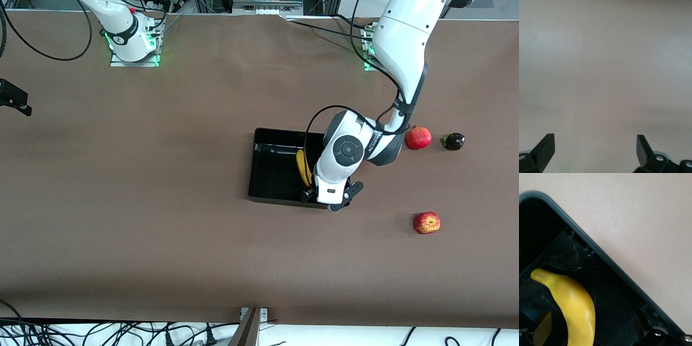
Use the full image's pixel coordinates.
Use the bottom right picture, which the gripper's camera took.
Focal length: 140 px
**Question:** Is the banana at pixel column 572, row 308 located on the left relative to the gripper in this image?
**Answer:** yes

